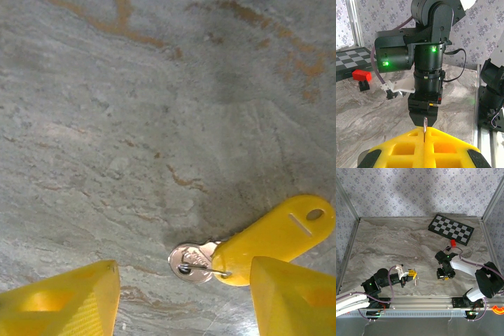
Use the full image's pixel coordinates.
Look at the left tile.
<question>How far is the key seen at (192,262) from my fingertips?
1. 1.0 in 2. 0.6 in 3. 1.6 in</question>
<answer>2</answer>
